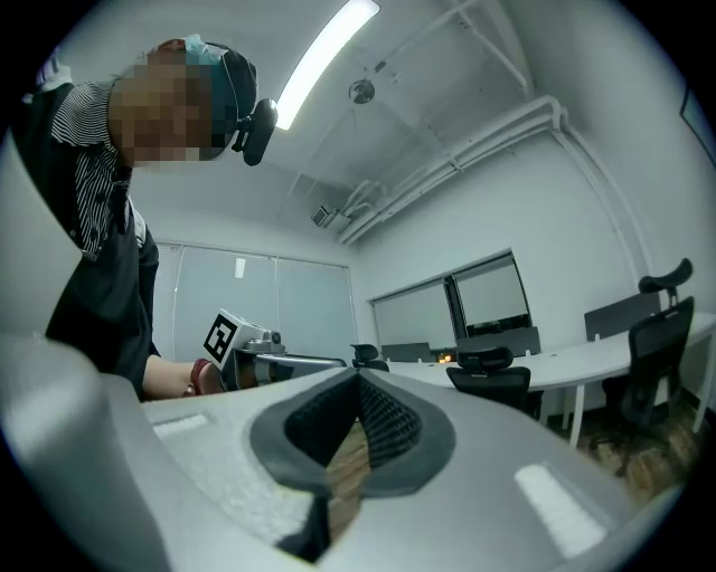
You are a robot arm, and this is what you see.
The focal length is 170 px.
Question: Please tell me the depth of the office chair at <492, 385> as seen from the camera.
Answer: 0.70 meters

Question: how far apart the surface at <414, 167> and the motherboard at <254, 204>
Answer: no motherboard visible

